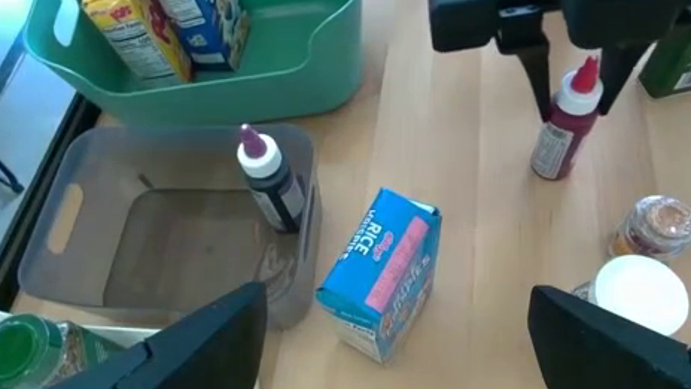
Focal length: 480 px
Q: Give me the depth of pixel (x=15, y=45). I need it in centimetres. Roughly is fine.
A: 195
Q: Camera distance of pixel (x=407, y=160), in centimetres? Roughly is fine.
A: 43
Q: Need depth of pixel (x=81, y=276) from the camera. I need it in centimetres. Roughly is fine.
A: 38
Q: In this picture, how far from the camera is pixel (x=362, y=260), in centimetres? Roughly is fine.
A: 25
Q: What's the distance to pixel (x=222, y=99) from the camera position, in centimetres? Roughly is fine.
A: 42
